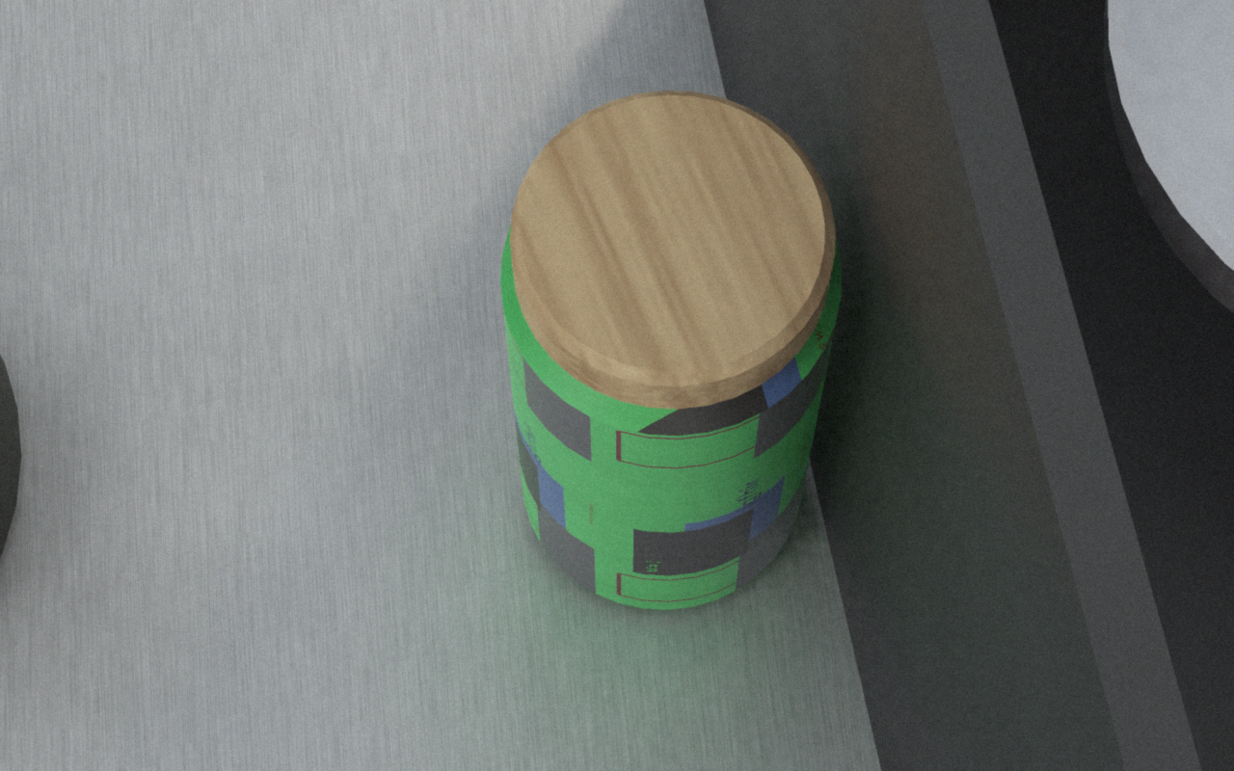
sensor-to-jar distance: 45.4 cm.
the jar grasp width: 6.1 cm.
